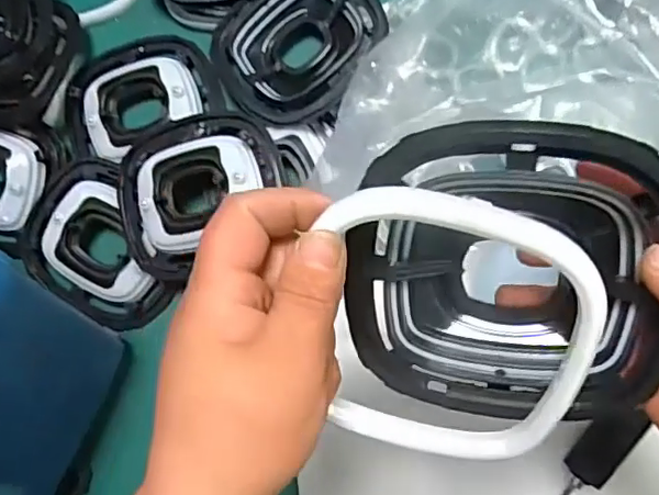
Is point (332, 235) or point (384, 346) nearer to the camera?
point (332, 235)

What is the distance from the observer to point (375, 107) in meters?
0.52

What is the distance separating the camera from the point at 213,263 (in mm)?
234

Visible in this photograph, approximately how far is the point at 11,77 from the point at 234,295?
1.469ft

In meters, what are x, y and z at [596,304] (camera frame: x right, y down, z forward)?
(0.103, 0.022, 0.237)

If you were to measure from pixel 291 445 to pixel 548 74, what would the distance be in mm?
423

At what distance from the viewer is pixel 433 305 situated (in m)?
0.29

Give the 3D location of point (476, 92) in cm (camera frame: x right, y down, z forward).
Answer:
(12.3, -12.9, 52.2)

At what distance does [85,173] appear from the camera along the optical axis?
1.870 ft

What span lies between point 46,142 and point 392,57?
32.3 cm

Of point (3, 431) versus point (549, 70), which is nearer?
point (3, 431)

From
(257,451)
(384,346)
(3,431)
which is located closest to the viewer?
(257,451)

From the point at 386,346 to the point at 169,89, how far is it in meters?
0.36

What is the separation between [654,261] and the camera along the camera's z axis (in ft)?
0.76

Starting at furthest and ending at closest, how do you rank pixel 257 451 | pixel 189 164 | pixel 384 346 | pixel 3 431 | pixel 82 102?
pixel 82 102 → pixel 189 164 → pixel 3 431 → pixel 384 346 → pixel 257 451

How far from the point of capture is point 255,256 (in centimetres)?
24.0

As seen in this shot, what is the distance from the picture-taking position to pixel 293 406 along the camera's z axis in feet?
0.71

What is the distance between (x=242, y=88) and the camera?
0.56 metres

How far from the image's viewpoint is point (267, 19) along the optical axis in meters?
0.55

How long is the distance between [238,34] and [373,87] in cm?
13.0

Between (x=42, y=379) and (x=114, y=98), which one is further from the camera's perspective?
(x=114, y=98)

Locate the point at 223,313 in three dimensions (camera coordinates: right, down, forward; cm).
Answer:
(-3.8, 2.4, 22.6)

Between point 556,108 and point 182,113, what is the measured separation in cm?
34.4
